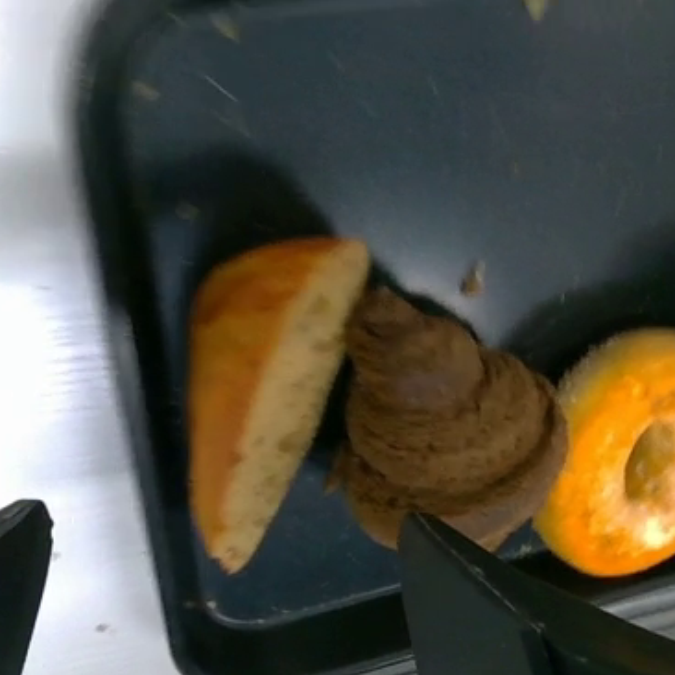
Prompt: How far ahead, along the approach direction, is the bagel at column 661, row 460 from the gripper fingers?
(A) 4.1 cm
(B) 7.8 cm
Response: B

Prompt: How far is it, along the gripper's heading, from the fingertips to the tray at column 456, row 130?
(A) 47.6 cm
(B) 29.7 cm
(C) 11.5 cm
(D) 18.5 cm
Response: C

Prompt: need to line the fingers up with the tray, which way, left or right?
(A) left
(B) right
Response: B

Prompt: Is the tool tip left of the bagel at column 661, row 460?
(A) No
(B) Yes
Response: B

